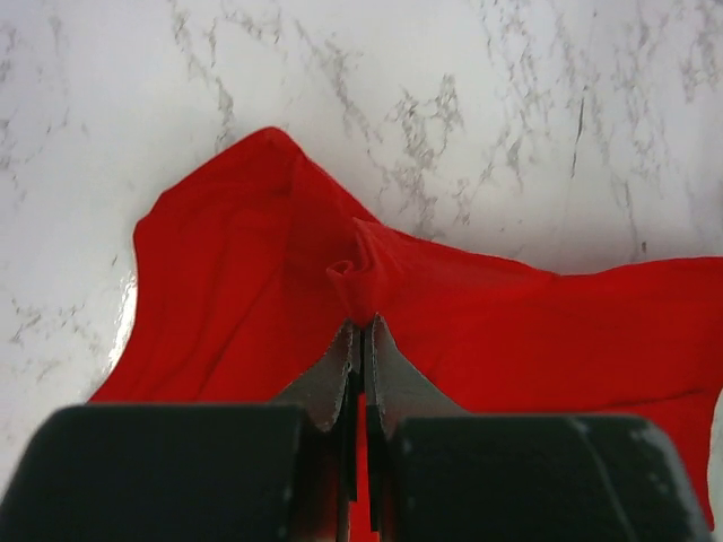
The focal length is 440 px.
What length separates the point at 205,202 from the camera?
1.063ft

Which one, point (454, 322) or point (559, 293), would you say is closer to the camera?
point (454, 322)

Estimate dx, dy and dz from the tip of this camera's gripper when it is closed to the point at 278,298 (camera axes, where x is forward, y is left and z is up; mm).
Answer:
(191, 67, -1)

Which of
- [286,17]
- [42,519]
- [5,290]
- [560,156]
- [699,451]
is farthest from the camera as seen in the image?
[699,451]

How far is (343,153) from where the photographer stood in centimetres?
36.4

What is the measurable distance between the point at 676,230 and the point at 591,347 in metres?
0.186

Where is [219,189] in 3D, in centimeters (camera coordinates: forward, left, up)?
(32.6, 10.9, 6.2)

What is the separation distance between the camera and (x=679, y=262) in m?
0.428

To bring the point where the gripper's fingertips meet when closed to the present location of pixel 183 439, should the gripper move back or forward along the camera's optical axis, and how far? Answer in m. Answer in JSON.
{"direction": "back", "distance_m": 0.117}

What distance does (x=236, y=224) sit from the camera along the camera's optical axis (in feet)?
1.094

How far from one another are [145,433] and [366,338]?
0.293 feet

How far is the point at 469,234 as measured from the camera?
0.402 metres

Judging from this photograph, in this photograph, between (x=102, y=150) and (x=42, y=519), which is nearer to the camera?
(x=42, y=519)

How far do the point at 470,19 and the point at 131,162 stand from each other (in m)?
0.322

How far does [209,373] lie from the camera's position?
32.0cm

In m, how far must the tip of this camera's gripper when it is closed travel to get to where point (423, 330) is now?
0.230

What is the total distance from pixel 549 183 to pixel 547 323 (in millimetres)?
137

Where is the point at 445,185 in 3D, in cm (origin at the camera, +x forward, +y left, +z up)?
(39.5, -6.9, 7.8)

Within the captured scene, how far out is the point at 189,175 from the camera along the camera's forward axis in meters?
0.319

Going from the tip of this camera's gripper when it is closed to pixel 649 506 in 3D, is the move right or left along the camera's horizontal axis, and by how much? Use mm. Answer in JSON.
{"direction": "right", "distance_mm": 20}

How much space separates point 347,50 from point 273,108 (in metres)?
0.083

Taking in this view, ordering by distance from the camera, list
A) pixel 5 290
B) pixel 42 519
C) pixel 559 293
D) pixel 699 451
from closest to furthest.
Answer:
1. pixel 42 519
2. pixel 5 290
3. pixel 559 293
4. pixel 699 451

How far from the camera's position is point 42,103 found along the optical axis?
0.294m

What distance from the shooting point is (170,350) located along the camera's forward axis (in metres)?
0.310

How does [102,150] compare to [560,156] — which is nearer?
[102,150]

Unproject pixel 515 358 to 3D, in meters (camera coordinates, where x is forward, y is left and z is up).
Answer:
(0.409, -0.137, -0.079)

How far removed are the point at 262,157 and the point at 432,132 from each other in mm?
153
